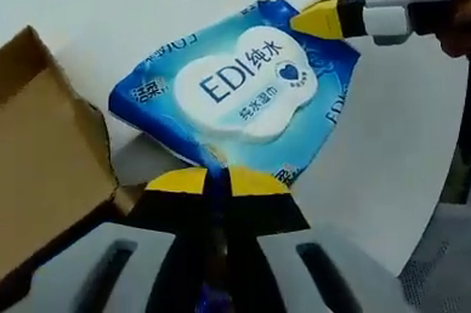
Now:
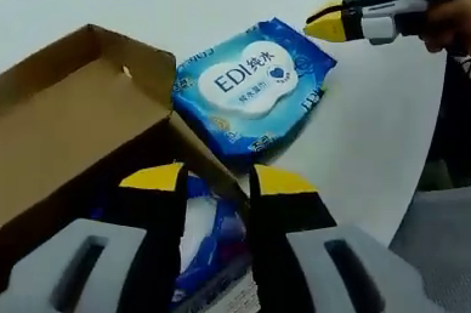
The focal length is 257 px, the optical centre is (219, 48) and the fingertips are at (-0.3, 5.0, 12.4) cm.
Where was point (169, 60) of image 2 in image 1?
[95, 115]
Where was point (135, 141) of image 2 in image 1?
[84, 220]
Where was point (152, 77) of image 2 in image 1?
[90, 129]
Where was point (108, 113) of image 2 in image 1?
[59, 164]
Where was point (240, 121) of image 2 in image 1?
[241, 148]
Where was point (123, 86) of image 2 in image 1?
[66, 123]
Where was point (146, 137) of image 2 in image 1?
[92, 217]
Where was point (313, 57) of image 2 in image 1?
[326, 51]
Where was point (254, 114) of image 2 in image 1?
[263, 137]
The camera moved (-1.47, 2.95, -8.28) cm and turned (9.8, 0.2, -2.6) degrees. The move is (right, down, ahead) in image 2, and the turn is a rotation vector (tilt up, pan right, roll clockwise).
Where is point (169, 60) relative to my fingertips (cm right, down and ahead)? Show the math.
Match in image 1: (95, 115)
Lens distortion: large, but it has little effect on this depth
Corrected for the turn = (95, 115) rotated by (-9.8, -0.2, 2.6) degrees = (82, 159)
Parallax in y = 159 - 60 = 99 px
Pixels from centre = 159 - 48 = 111 px
Depth = (focal length · move down - pixels from centre · move ahead) / parallax = (257 · 2.95 - 111 · (-8.28)) / 99 = (758.15 - (-919.08)) / 99 = 1677.23 / 99 = 16.9 cm
Right of the camera = (x - centre x) · depth / focal length = (169 - 219) · 16.9 / 257 = -3.3 cm
Down from the camera = (y - centre y) · depth / focal length = (60 - 48) · 16.9 / 257 = 0.8 cm
From the fingertips = (right, down, depth) - fingertips = (-3.3, 0.8, 16.9) - (-0.3, 5.0, 12.4) = (-3.0, -4.2, 4.5) cm
Between the fingers? no
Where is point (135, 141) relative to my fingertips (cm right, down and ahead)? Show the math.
Match in image 1: (84, 220)
Lens distortion: too large to triangulate
Estimated depth ≈ 15.0 cm
Right of the camera ≈ -5.4 cm
Down from the camera ≈ 5.9 cm
From the fingertips = (right, down, depth) - fingertips = (-5.4, 5.9, 15.0) - (-0.3, 5.0, 12.4) = (-5.1, 0.9, 2.6) cm
Between the fingers? no
